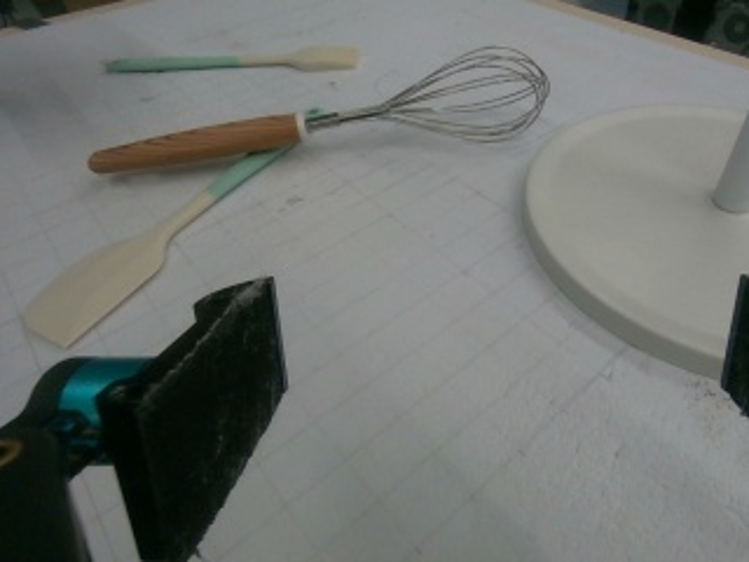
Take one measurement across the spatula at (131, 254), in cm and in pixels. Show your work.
Actual size ~ 14.5 cm
Edge pixels: (39, 332), (251, 155)
Size in pixels = sqrt((251 - 39)**2 + (332 - 155)**2) = 276 px
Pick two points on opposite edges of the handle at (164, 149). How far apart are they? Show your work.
Actual size ~ 12.3 cm
Edge pixels: (89, 162), (304, 127)
Size in pixels = sqrt((304 - 89)**2 + (162 - 127)**2) = 218 px
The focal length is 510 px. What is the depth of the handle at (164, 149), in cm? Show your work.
Depth = focal length * actual size / size in pixels = 510 * 12.3 / 218 = 28.8 cm
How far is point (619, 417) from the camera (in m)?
0.19
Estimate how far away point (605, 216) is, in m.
0.25
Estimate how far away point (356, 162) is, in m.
0.31
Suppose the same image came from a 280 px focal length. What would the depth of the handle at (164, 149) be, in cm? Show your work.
Depth = focal length * actual size / size in pixels = 280 * 12.3 / 218 = 15.8 cm
